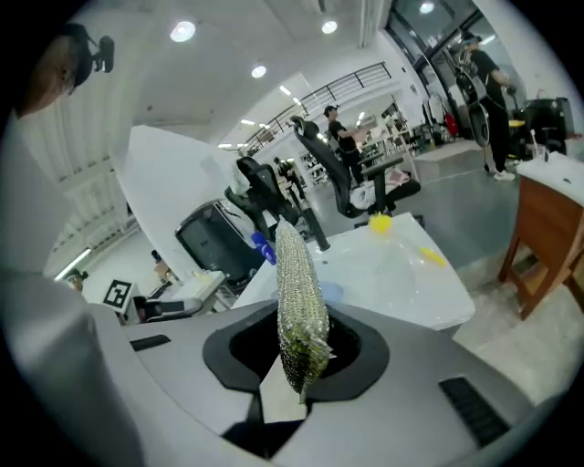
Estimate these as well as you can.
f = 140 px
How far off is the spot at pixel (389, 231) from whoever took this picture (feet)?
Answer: about 1.4 feet
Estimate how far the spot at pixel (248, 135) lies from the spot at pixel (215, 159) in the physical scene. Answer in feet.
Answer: about 15.4 feet
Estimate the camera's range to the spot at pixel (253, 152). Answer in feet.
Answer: about 18.6 feet
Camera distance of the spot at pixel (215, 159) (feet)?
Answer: about 6.6 feet
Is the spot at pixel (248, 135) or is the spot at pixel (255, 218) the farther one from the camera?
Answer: the spot at pixel (248, 135)
